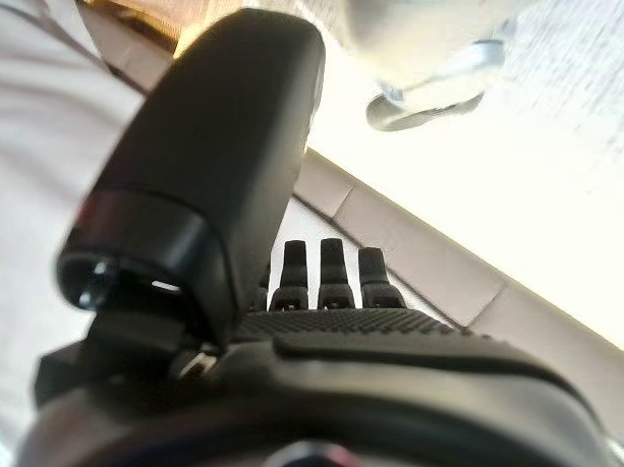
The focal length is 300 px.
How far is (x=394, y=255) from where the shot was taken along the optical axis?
0.459 m

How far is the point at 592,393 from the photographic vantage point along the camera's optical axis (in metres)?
0.428

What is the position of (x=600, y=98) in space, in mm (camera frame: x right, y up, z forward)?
(427, 201, 481)

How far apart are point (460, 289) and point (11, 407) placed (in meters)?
0.554

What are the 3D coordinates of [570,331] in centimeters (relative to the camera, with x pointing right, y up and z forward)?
(35.6, -13.5, 45.0)

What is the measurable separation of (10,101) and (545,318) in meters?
0.806

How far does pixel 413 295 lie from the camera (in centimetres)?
44.9

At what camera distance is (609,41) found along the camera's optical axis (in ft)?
1.531

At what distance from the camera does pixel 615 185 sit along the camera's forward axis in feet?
1.610

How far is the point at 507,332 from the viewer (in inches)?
17.35

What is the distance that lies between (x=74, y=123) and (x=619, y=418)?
834mm

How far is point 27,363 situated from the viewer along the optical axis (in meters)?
0.310

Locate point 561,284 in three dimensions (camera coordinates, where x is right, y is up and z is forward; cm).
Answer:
(40.9, -8.4, 53.6)

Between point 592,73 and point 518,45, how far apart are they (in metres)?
0.113

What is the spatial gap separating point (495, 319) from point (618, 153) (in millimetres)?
317

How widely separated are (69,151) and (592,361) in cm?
76.0

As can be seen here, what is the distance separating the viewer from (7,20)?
45.3 centimetres

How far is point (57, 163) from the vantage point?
1.250ft
